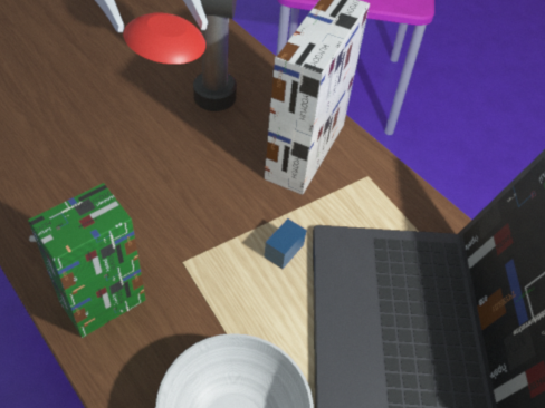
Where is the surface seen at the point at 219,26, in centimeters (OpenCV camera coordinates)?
(-7.6, -25.5, 90.0)

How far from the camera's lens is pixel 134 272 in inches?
29.03

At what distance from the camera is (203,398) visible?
72.0cm

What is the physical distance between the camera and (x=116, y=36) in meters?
1.12

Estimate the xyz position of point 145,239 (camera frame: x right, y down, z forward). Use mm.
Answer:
(-172, 48, 856)

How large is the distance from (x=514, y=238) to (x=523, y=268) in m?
0.04

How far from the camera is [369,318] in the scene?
31.16 inches

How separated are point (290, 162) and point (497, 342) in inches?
13.57

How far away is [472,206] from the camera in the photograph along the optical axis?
1.94 meters

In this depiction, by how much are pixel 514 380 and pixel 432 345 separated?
0.10m

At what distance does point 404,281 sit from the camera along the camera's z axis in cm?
82.7

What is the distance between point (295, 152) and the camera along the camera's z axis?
86.2cm

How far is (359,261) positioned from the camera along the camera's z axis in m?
0.84

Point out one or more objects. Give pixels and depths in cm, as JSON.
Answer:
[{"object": "laptop", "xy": [465, 333], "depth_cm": 78.7}, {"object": "block", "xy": [285, 243], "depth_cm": 82.2}, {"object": "box", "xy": [91, 258], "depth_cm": 66.4}]

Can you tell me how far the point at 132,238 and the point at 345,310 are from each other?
0.28m
